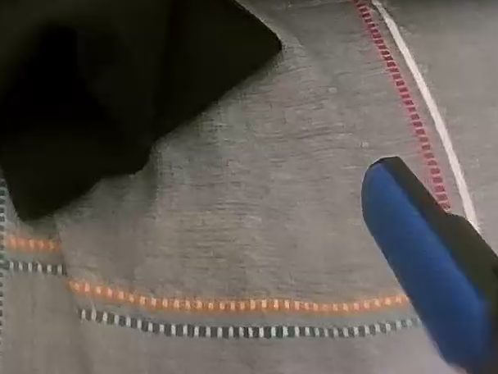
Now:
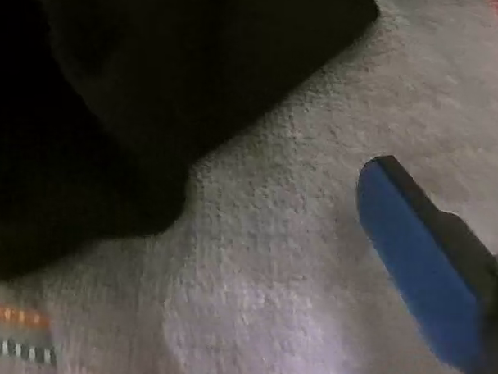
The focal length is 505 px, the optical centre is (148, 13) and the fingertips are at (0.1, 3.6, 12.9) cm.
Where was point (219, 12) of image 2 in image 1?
[171, 46]
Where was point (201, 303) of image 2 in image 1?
[161, 227]
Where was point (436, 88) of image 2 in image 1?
[321, 96]
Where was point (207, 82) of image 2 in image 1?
[162, 90]
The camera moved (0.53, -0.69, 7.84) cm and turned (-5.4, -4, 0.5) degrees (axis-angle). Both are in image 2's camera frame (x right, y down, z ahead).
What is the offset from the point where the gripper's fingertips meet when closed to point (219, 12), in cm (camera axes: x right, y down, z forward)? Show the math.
Match in image 1: (171, 46)
Lens distortion: small
Corrected for the turn = (171, 46) rotated by (5.4, 4, -0.5) degrees = (207, -2)
Parallax in y = -2 - 12 = -14 px
Pixels from centre = -2 - 13 = -15 px
Depth = (focal length * move down - pixels from centre * move ahead) / parallax = (505 * (-0.69) - (-15) * 7.84) / (-14) = (-348.45 - (-117.6)) / (-14) = -230.85 / (-14) = 16.5 cm
Right of the camera = (x - centre x) * depth / focal length = (219 - 148) * 16.5 / 505 = 2.3 cm
Down from the camera = (y - centre y) * depth / focal length = (12 - 13) * 16.5 / 505 = 0.0 cm
Offset = (right, down, depth) - fingertips = (2.3, 0.0, 16.5) - (0.1, 3.6, 12.9) = (2.2, -3.6, 3.6) cm
Is that point where the fingertips would close? no
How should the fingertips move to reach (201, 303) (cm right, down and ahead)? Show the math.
Match in image 1: (161, 227)
Lens distortion: too large to triangulate
Estimated depth ≈ 11.1 cm
Right of the camera ≈ 1.3 cm
Down from the camera ≈ 7.3 cm
Offset = (right, down, depth) - fingertips = (1.3, 7.3, 11.1) - (0.1, 3.6, 12.9) = (1.2, 3.7, -1.8) cm
Is that point where the fingertips would close? no
